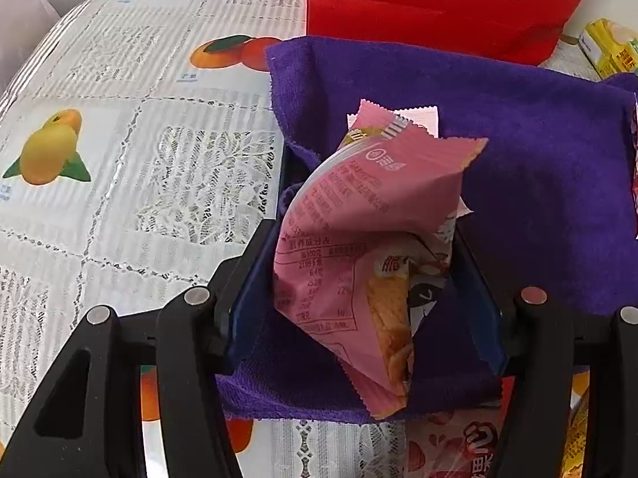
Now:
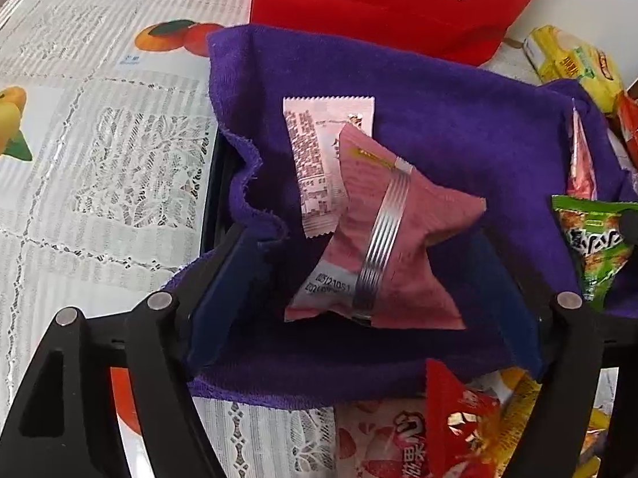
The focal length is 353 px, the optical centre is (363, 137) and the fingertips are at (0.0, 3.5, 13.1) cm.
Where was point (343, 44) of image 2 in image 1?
[403, 52]
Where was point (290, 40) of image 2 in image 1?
[349, 50]
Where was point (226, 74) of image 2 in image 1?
[288, 87]
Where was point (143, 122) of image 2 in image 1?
[205, 140]
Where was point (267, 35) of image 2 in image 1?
[327, 46]
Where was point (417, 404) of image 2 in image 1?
[487, 414]
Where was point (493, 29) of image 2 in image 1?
[550, 27]
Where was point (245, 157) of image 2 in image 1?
[311, 170]
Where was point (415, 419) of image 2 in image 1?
[485, 429]
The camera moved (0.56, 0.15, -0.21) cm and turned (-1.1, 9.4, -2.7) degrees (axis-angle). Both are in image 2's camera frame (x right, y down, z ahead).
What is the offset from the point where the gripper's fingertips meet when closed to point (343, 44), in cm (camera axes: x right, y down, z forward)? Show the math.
Same point in image 1: (403, 52)
Lens distortion: small
Without the rotation = (403, 52) rotated by (1.1, -9.4, 2.7) degrees = (349, 46)
Shift in x = 349 - 343 = 6 px, too small to triangulate
Depth ≈ 23.7 cm
Right of the camera ≈ -1.4 cm
Down from the camera ≈ -6.4 cm
Offset = (right, down, depth) - fingertips = (-1.4, -6.4, 23.7) - (0.0, 3.5, 13.1) = (-1.4, -9.9, 10.6) cm
Between the fingers? no
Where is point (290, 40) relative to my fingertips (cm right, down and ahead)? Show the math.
Same point in image 1: (349, 50)
Lens distortion: small
Without the rotation = (349, 50) rotated by (1.1, -9.4, 2.7) degrees = (294, 39)
Shift in x = 294 - 290 = 4 px, too small to triangulate
Depth ≈ 22.5 cm
Right of the camera ≈ -4.9 cm
Down from the camera ≈ -6.5 cm
Offset = (right, down, depth) - fingertips = (-4.9, -6.5, 22.5) - (0.0, 3.5, 13.1) = (-4.9, -10.0, 9.4) cm
Between the fingers? no
